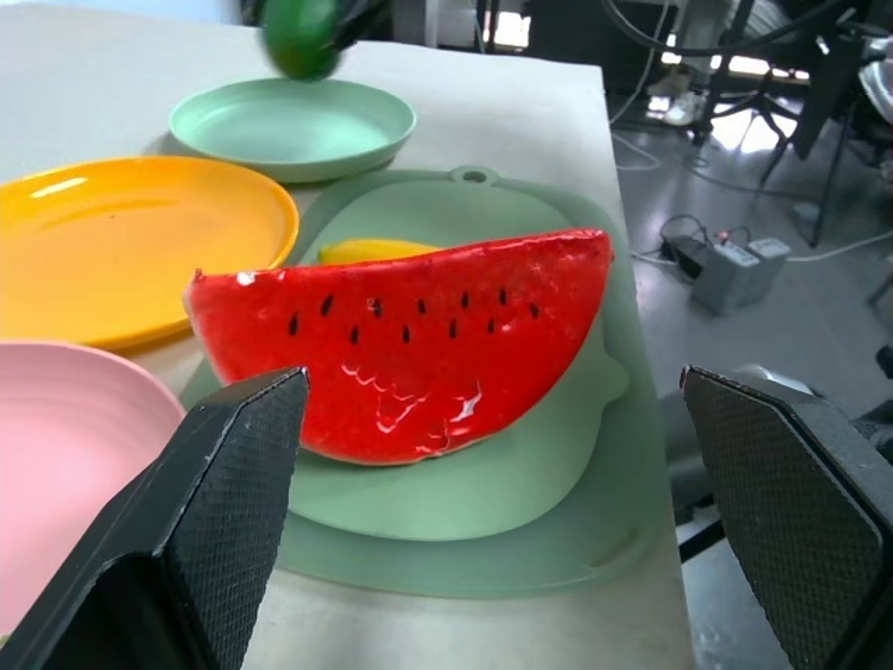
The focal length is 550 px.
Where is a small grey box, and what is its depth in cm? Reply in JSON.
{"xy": [730, 271], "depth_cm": 144.7}
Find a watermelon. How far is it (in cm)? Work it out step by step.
Position in the image: (429, 349)
Edge pixels: (396, 260), (419, 459)
Apparent span = √((419 − 396)² + (459 − 260)²) = 200 px
True span ≈ 7.6 cm
Distance = focal length × true span ÷ apparent span = 550 × 7.6 ÷ 200 = 20.9 cm
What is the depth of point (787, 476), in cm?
7.1
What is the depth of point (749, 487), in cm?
7.9
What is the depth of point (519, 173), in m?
0.432
